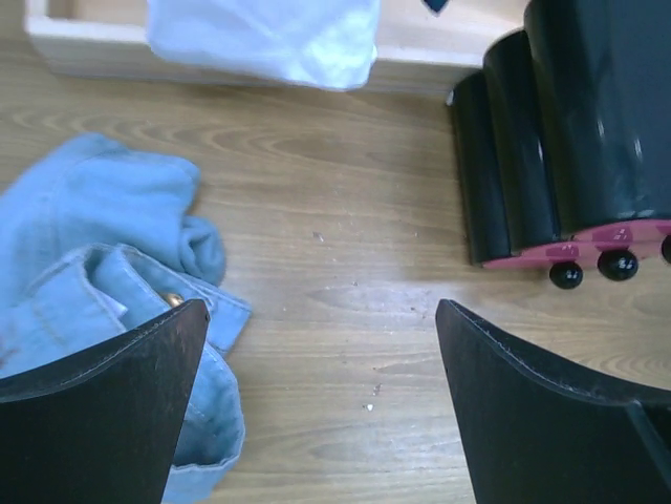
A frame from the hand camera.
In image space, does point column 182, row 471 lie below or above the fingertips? below
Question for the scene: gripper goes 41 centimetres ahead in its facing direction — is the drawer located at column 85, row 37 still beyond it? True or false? false
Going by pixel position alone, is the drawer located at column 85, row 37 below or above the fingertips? above
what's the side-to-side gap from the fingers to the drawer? left 20.0 centimetres
